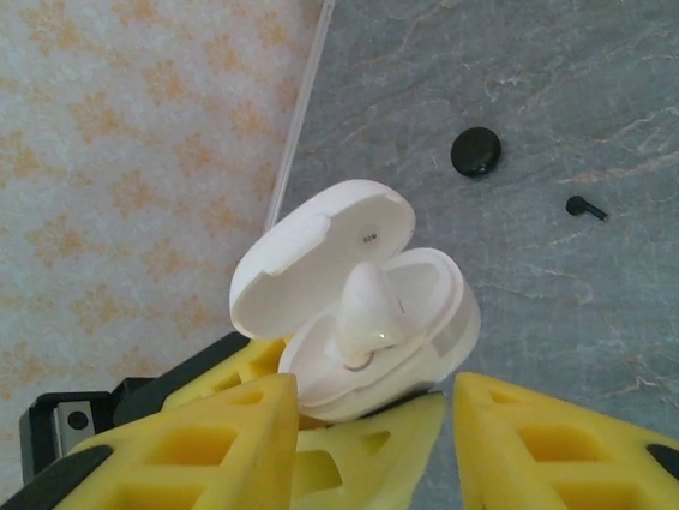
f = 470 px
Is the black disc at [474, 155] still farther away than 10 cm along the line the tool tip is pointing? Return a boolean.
True
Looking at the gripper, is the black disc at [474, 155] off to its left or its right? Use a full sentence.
Horizontally, the black disc at [474, 155] is offset from the gripper to the right.
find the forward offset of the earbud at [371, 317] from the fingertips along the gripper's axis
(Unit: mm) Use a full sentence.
Projected onto the approach axis, the distance from the fingertips to the earbud at [371, 317] comes to 6 mm.
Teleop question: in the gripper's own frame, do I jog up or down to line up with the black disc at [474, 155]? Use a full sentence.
In the gripper frame, the vertical direction toward the black disc at [474, 155] is down.
